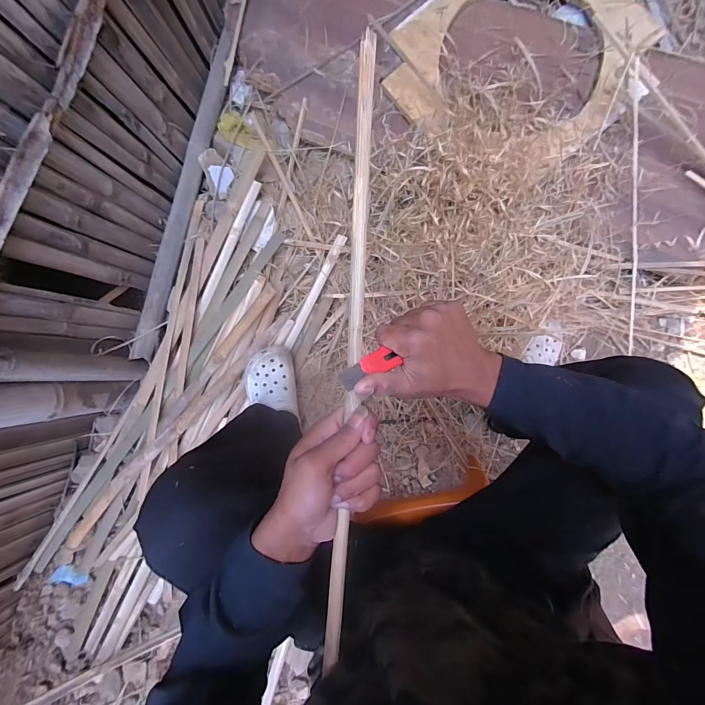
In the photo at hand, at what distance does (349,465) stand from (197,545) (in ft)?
0.545

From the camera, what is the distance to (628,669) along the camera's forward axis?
9.26 inches

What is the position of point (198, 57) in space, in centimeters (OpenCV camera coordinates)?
(-33.8, -64.7, 77.0)

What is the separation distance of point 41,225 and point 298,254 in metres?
0.442

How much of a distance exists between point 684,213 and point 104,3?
1.081 m

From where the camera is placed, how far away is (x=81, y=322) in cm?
65.9

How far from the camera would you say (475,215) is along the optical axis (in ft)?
2.096

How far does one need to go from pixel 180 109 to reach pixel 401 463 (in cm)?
90.8

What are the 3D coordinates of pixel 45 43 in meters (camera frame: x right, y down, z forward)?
(-0.427, -0.429, 0.488)

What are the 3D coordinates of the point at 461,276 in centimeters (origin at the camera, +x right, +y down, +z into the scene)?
(21.8, -15.3, 70.3)

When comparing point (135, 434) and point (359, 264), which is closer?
point (359, 264)

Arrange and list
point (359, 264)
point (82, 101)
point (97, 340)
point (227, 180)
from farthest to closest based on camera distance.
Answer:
point (227, 180), point (97, 340), point (82, 101), point (359, 264)

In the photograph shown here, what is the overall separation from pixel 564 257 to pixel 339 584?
657 millimetres

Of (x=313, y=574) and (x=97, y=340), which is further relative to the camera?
(x=97, y=340)

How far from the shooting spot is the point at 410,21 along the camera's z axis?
0.740 meters

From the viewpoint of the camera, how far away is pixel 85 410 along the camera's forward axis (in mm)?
669

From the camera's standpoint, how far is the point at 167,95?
713 mm

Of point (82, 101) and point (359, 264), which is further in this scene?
point (82, 101)

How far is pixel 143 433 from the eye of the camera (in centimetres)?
76.0

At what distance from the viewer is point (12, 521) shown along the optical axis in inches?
26.53

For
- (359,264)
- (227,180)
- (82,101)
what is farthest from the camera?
(227,180)

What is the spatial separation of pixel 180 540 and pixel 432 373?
272 mm

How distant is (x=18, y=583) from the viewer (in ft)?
2.348
